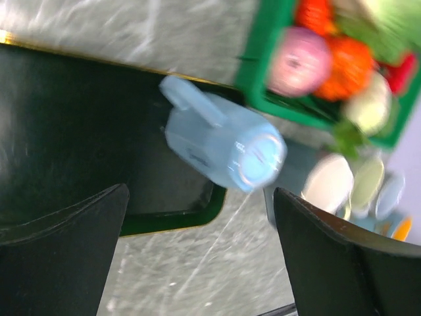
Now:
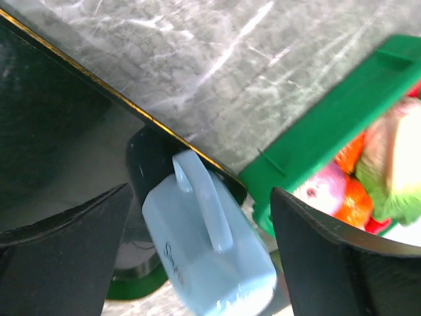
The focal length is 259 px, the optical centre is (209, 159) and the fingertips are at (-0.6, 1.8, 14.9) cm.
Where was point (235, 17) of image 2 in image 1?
out of view
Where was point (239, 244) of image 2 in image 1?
[230, 116]
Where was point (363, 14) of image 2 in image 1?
out of view
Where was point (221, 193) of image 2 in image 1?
[216, 99]
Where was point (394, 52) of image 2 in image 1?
out of view
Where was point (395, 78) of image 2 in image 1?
out of view
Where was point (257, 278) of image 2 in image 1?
[252, 129]
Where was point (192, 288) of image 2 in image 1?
[211, 161]
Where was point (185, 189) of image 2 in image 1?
[184, 108]
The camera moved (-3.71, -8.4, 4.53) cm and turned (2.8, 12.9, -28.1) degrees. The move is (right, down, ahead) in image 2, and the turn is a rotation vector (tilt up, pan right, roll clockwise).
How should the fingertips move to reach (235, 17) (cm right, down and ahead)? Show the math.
Match in image 1: out of view, so can't triangulate
Depth ≈ 17.8 cm
Right of the camera = (x - centre x) · depth / focal length = (235 - 209) · 17.8 / 259 = 1.8 cm
Down from the camera = (y - centre y) · depth / focal length = (17 - 159) · 17.8 / 259 = -9.8 cm
Offset = (right, down, depth) - fingertips = (1.8, -9.8, 17.8) - (-0.6, 1.8, 14.9) = (2.4, -11.6, 2.9) cm
Would the fingertips close on that exact spot? no
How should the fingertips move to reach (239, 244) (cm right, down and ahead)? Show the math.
Match in image 1: (230, 116)
Lens distortion: small
With the camera's turn undone = (230, 116) rotated by (-2.8, -12.9, 28.1) degrees = (188, 129)
Parallax in y = 129 - 244 = -115 px
Pixels from centre = 129 - 159 = -30 px
Depth = (focal length · move down - pixels from centre · move ahead) / parallax = (259 · (-8.4) - (-30) · 4.53) / (-115) = (-2175.6 - (-135.9)) / (-115) = -2039.7 / (-115) = 17.7 cm
Right of the camera = (x - centre x) · depth / focal length = (239 - 209) · 17.7 / 259 = 2.1 cm
Down from the camera = (y - centre y) · depth / focal length = (244 - 159) · 17.7 / 259 = 5.8 cm
Offset = (right, down, depth) - fingertips = (2.1, 5.8, 17.7) - (-0.6, 1.8, 14.9) = (2.7, 4.0, 2.8) cm
Would the fingertips close on that exact spot? no
